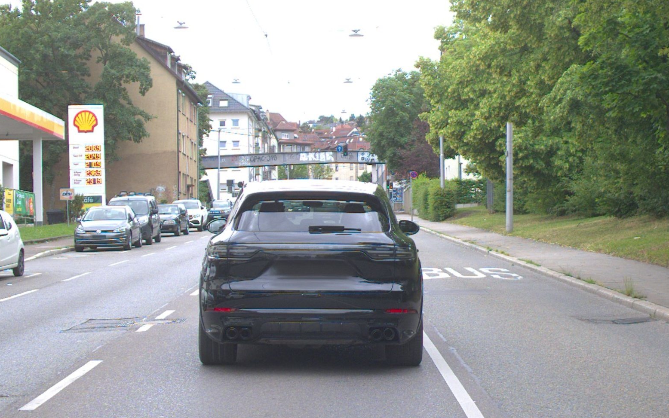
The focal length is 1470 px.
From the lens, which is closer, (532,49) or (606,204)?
(532,49)

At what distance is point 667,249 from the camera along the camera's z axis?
1206 inches

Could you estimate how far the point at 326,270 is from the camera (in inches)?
470

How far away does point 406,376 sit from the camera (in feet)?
40.8

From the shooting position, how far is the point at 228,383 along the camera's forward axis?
39.4 feet

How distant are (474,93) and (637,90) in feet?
95.5

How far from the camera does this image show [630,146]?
41.3m

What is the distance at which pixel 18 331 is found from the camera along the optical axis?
17160mm

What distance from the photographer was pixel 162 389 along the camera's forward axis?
11.6 m

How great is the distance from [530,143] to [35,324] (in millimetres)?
37783

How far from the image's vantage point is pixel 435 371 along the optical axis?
12.8 meters

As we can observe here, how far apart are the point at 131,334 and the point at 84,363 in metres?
2.80

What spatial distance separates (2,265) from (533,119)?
2219cm

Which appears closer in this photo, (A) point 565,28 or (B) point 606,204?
(A) point 565,28

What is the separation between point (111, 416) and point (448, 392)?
2808 millimetres

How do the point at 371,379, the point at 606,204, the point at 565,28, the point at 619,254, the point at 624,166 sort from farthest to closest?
the point at 606,204, the point at 624,166, the point at 565,28, the point at 619,254, the point at 371,379

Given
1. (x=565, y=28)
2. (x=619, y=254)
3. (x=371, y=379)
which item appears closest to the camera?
(x=371, y=379)

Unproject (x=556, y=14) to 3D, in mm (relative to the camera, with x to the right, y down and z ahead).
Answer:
(6327, -5497, 41845)

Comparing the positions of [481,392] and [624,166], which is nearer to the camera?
[481,392]

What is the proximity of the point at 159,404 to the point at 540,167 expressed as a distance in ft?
146

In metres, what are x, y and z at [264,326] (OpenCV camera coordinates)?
(-0.56, 0.95, 11.91)

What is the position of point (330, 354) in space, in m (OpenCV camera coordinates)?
(-0.04, 1.21, 12.35)

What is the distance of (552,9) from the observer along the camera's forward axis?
4189 centimetres
